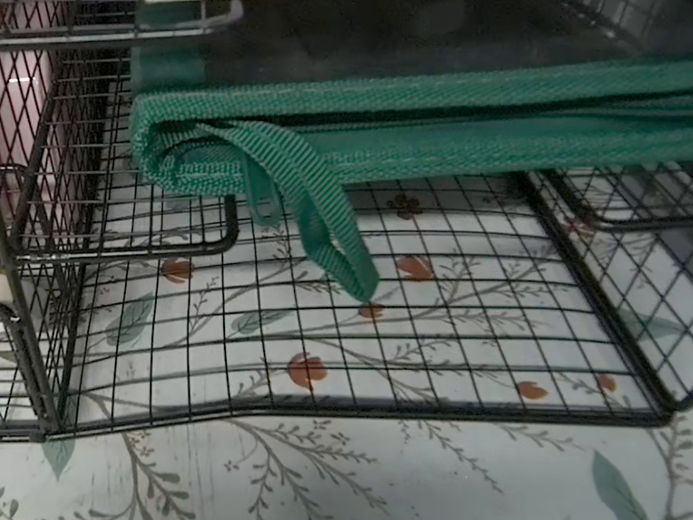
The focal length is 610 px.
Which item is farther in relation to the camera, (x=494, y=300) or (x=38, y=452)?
(x=494, y=300)

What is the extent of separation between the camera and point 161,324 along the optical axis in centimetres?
25.0

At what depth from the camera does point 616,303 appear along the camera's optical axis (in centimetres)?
28.9

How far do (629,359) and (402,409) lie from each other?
0.087 metres

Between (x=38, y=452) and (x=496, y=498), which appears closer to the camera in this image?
(x=38, y=452)

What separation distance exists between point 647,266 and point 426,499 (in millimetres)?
142

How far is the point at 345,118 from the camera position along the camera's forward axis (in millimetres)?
174

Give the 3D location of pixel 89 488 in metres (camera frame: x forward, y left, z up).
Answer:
(0.203, 0.090, -0.076)

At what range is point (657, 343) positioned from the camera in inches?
11.00

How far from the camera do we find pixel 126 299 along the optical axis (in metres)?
0.255

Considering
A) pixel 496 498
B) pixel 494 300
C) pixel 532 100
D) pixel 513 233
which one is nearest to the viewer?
pixel 532 100

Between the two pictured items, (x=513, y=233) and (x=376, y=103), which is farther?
(x=513, y=233)

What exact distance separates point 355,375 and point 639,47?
131mm

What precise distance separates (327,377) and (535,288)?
0.320ft

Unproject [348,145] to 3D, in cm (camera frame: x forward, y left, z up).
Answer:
(17.3, 0.1, 2.9)

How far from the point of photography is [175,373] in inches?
9.33

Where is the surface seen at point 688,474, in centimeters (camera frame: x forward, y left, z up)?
(24.8, -10.3, -6.4)

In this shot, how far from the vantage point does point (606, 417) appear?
0.256m

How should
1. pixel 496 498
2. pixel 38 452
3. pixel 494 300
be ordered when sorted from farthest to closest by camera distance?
pixel 494 300
pixel 496 498
pixel 38 452

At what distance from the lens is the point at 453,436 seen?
242mm

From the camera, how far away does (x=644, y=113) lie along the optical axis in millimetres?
191

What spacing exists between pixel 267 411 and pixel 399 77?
0.124m

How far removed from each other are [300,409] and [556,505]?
8.3 cm
